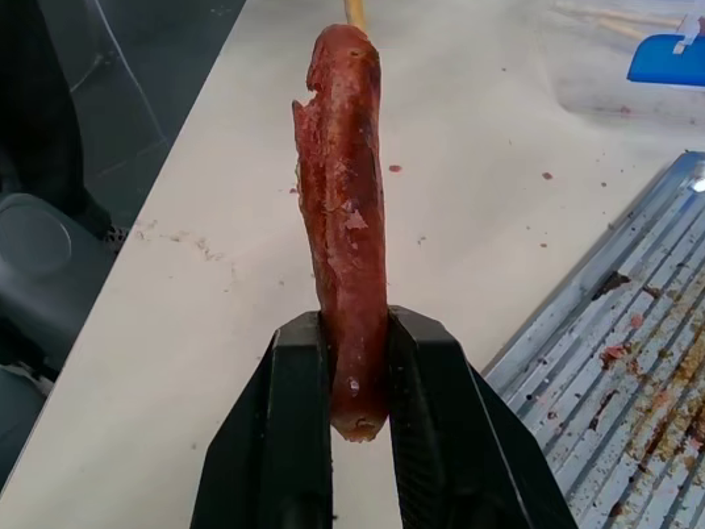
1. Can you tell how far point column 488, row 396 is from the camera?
2.9in
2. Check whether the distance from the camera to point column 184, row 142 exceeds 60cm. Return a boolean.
false
